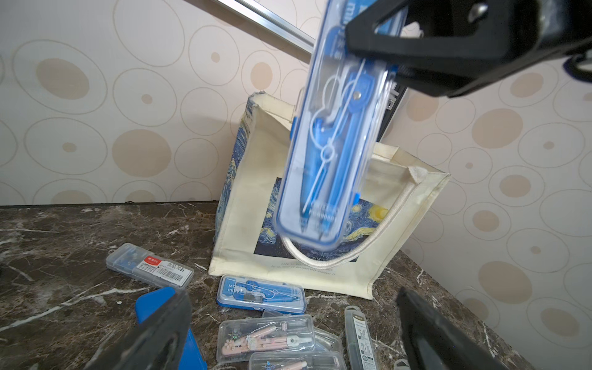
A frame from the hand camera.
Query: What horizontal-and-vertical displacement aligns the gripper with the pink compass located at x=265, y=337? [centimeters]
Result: Move 3.9 centimetres left and 22.5 centimetres down.
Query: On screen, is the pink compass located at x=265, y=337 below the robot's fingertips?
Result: Yes.
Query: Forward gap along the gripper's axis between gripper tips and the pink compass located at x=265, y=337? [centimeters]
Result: About 10.8 centimetres, forward only.
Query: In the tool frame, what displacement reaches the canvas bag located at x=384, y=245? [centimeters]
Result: Go 18.8 centimetres right, 21.3 centimetres down and 26.8 centimetres forward.
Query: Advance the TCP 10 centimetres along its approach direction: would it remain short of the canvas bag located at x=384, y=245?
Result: yes
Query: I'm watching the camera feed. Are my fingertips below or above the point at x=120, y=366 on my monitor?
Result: The fingertips appear above the point at x=120, y=366 in the shot.
